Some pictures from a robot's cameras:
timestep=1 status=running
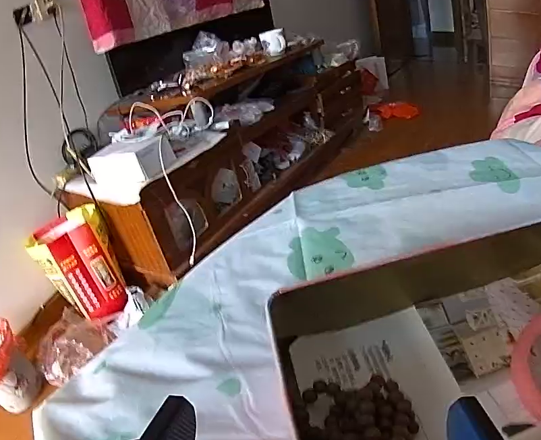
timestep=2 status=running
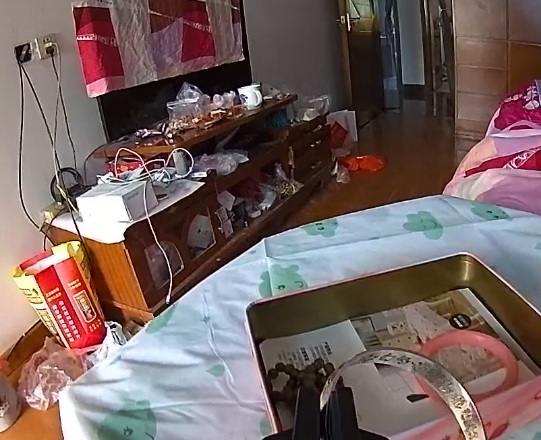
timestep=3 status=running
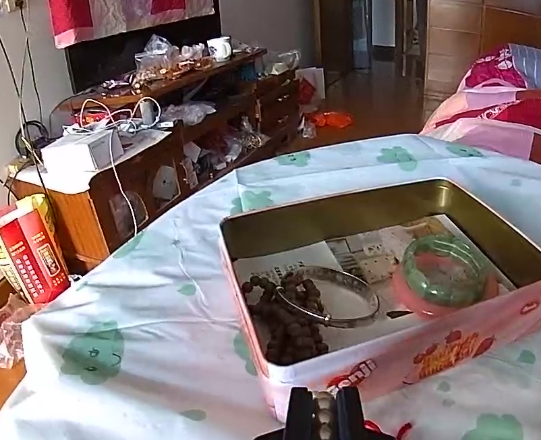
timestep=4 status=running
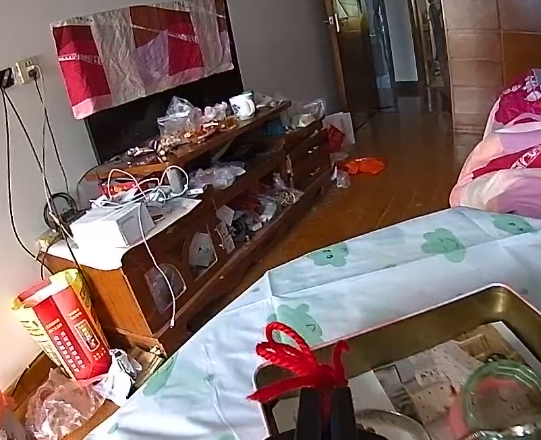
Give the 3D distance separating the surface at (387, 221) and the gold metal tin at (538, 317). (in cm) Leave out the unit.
160.6
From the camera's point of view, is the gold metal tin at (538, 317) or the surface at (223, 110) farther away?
surface at (223, 110)
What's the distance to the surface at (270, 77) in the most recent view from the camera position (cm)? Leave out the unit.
240.9
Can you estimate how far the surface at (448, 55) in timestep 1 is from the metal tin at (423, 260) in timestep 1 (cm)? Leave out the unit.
432.3
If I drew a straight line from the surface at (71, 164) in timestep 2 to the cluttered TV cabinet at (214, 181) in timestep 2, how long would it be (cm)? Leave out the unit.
55.3
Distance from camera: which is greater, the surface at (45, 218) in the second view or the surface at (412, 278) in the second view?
surface at (45, 218) in the second view
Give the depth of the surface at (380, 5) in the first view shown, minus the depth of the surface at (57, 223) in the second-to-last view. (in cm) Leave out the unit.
161.7
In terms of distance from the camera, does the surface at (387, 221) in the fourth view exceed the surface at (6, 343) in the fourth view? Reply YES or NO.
YES
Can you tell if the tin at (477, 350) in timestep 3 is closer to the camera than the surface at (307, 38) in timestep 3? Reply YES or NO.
YES
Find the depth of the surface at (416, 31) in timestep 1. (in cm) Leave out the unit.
368.5
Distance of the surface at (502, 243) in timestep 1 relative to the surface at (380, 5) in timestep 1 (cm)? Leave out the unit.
324.7
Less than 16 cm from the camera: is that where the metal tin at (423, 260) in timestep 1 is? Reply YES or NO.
NO
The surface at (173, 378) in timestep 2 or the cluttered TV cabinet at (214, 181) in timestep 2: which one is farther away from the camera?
cluttered TV cabinet at (214, 181) in timestep 2
